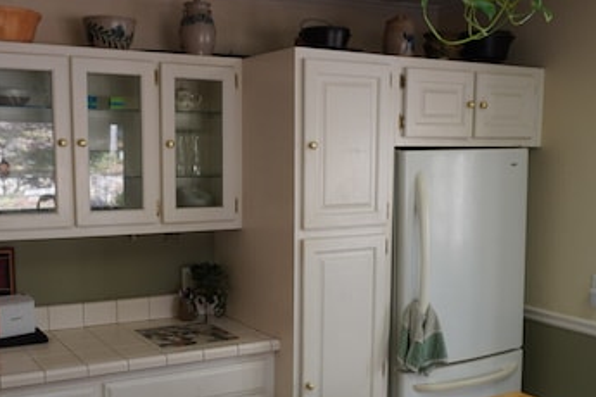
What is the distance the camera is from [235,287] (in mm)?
3435

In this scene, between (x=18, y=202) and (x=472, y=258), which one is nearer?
(x=18, y=202)

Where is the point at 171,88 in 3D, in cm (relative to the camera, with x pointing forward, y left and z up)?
(315, 52, 45)

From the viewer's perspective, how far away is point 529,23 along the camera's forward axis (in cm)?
373

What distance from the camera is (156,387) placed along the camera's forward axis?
9.49 feet

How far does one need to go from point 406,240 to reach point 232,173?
805 millimetres

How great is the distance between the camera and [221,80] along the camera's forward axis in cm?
325

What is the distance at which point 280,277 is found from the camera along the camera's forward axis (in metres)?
3.09

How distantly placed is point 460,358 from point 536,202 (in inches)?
34.7

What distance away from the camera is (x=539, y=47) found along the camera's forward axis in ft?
12.1

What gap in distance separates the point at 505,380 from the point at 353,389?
837 millimetres

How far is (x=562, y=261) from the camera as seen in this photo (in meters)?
3.59

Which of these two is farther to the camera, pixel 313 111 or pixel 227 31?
pixel 227 31

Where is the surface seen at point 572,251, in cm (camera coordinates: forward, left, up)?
(355, -127, -25)

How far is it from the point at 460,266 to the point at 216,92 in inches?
51.4

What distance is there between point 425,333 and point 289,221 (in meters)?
0.78

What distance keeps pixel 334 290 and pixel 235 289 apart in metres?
0.56

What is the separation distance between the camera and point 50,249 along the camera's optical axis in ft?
10.6

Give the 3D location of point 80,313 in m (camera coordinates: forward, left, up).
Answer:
(3.31, 0.97, -0.51)

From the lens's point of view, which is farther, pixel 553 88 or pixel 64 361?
pixel 553 88

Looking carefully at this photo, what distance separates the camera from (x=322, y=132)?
119 inches
